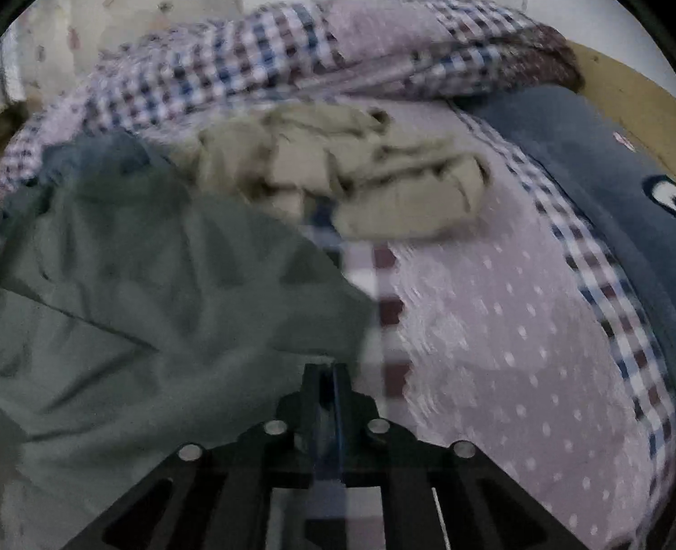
the point at (402, 264) distance from viewpoint (cm): 21.7
the point at (203, 438) or the point at (97, 247) farther away: point at (97, 247)
the point at (367, 316) depth value (cm): 18.5
range to the point at (150, 288) (cm): 14.7
the point at (297, 472) z distance from camera (cm): 5.9
